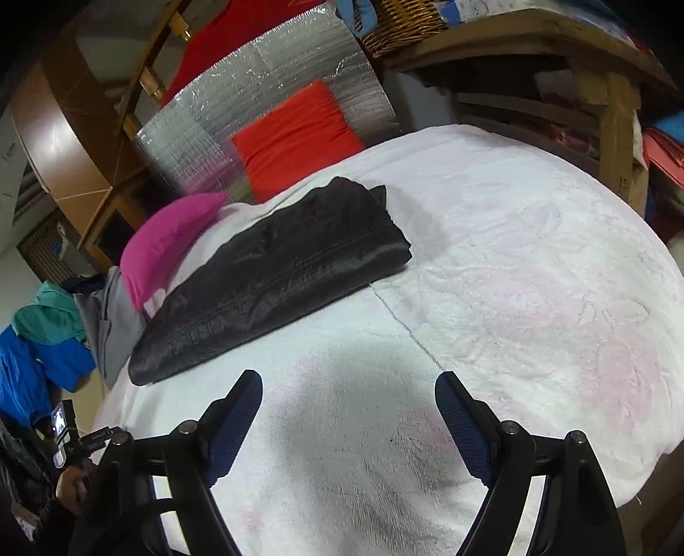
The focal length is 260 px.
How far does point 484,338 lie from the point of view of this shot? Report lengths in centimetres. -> 18.2 cm
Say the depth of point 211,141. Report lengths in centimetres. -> 79.6 cm
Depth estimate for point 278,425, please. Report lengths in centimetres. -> 21.1 cm
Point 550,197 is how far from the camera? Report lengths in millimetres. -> 234 mm
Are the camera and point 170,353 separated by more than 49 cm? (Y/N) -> N
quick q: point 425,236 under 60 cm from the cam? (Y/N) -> Y
